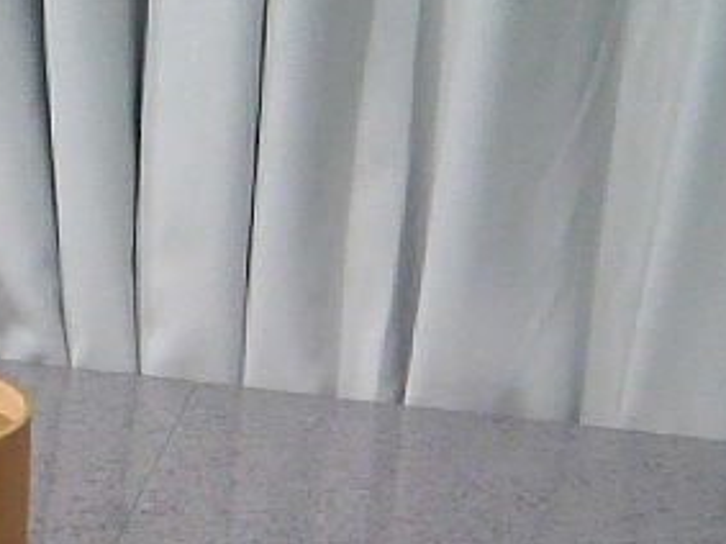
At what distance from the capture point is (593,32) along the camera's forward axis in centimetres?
79.7

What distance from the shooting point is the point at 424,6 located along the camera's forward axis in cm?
79.2

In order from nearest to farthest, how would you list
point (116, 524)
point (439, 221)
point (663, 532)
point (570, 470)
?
point (116, 524), point (663, 532), point (570, 470), point (439, 221)

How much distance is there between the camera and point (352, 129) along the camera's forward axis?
2.661 ft

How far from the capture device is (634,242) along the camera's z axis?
32.19 inches

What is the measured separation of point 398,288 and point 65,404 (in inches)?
8.97

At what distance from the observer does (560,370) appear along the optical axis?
83.6 cm

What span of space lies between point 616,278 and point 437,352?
12.0 cm

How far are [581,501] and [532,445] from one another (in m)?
0.085

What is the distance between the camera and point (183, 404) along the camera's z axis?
796 millimetres

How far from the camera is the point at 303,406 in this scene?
816 millimetres

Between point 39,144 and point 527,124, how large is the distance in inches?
12.08

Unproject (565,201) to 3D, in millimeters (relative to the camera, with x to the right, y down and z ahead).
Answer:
(124, -43, 816)

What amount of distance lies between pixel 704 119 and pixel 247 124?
26.9 centimetres

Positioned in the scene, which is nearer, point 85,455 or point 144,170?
point 85,455

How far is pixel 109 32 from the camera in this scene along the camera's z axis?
79.2cm

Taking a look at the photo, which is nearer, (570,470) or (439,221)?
(570,470)

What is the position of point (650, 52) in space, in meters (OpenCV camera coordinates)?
(0.168, -0.129, 0.795)

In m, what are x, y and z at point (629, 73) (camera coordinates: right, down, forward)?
(0.158, -0.118, 0.804)

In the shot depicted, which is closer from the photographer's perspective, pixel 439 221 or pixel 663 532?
pixel 663 532

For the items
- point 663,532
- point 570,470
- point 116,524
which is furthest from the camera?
point 570,470

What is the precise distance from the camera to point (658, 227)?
806mm

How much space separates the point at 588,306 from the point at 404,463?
0.572 ft
